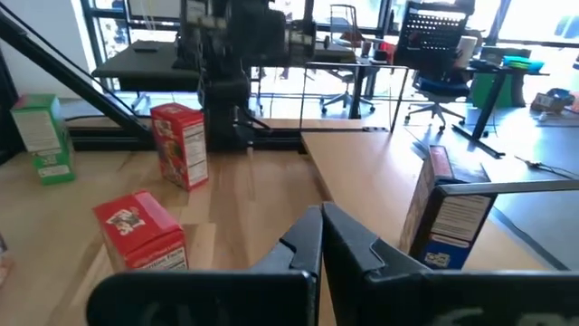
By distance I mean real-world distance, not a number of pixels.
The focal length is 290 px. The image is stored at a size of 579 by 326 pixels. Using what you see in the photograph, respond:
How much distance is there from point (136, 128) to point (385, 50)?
85.09 inches

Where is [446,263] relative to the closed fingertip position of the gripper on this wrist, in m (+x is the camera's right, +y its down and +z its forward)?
(0.105, 0.058, 0.113)

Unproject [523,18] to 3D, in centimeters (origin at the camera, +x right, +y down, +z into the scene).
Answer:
(287.8, -182.0, 366.7)

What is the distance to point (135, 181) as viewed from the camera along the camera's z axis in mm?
475

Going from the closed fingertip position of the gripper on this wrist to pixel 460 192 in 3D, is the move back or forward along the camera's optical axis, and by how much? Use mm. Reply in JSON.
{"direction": "forward", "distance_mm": 72}

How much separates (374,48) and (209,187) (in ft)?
7.47

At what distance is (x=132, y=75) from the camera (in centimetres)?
82.9

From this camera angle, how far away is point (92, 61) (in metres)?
3.14

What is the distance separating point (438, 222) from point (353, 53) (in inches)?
32.39

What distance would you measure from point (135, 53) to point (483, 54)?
8.743 ft

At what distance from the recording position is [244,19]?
1.130 feet

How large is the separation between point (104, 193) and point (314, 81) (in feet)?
11.06

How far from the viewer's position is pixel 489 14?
3.60 metres

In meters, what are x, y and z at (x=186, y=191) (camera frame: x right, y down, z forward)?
(-0.171, 0.045, 0.461)

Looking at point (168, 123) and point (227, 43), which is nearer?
point (227, 43)

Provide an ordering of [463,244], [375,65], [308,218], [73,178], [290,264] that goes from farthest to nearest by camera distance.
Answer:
[375,65] → [73,178] → [463,244] → [308,218] → [290,264]

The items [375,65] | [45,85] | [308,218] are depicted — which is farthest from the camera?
[45,85]

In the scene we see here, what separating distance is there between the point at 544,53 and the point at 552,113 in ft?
2.66

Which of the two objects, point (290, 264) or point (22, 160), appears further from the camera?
point (22, 160)

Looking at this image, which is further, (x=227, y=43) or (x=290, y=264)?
(x=227, y=43)

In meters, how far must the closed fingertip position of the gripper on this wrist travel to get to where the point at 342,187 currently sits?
0.32

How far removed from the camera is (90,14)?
118.39 inches

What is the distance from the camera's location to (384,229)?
0.35 m

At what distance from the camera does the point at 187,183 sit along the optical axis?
0.46 m

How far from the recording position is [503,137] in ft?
10.13

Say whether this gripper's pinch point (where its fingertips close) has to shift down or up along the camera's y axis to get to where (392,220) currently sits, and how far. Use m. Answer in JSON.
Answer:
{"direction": "down", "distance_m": 0.054}

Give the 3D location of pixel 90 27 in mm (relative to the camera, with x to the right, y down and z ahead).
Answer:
(-2154, -1418, 3046)
